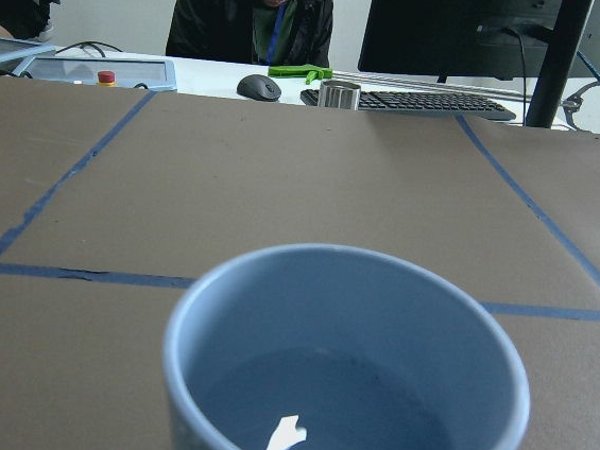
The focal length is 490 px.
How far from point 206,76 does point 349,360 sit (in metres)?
1.07

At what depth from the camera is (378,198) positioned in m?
0.43

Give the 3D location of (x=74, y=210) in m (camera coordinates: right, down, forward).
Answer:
(-0.165, -0.011, 0.356)

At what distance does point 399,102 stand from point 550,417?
87.0 centimetres

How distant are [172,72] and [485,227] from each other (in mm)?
787

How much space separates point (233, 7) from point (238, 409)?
1.42 metres

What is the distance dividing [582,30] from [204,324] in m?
0.76

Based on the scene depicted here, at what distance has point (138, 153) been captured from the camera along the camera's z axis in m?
0.46

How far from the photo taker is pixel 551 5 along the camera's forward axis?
74.2cm

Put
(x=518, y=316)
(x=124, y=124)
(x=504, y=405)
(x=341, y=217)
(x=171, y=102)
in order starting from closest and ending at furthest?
(x=504, y=405)
(x=518, y=316)
(x=341, y=217)
(x=124, y=124)
(x=171, y=102)

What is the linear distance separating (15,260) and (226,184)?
177mm

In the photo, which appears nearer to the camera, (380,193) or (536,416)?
(536,416)

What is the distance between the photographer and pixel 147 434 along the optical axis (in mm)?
202

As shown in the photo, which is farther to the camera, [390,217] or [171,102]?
[171,102]

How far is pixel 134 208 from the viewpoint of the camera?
36.8 centimetres

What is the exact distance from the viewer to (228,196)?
0.40 meters

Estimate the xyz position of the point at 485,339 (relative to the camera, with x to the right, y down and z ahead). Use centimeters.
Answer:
(4.4, 2.7, 11.8)

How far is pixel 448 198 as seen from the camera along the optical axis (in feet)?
1.46

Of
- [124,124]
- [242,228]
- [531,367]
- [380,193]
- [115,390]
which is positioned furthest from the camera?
[124,124]

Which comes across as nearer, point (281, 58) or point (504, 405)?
point (504, 405)

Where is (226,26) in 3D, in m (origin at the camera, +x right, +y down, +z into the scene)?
(-0.211, -0.572, 1.411)

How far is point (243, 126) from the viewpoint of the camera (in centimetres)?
55.6

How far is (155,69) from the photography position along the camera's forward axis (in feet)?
3.34
